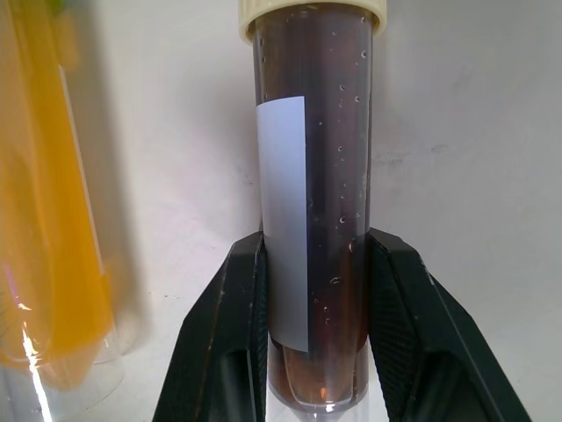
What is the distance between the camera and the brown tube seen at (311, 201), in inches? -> It's 2.8 inches away.
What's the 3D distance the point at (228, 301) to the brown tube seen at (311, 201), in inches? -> The distance is about 1.0 inches.
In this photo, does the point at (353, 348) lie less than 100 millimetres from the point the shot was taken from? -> Yes
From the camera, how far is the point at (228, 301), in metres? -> Roughly 0.065 metres.
